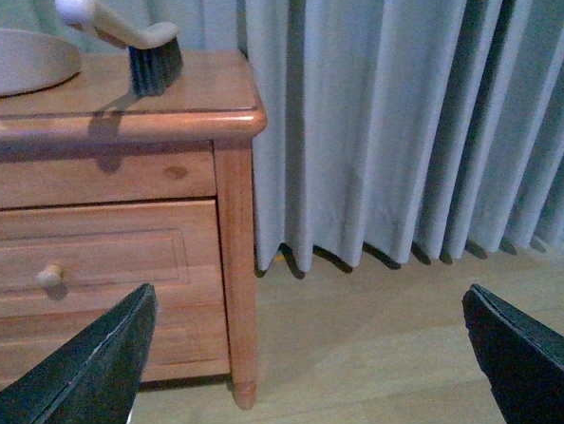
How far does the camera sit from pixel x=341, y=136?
about 75.7 cm
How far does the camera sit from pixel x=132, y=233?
about 38.6 cm
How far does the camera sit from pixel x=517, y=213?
about 90.7 cm
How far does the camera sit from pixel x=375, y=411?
about 62.8 cm
